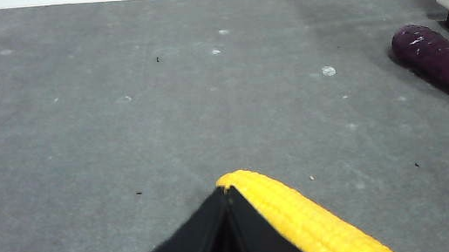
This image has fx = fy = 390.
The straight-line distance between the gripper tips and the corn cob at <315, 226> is 0.106m.
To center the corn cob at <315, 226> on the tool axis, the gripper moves 0.047m to the right and 0.058m down.
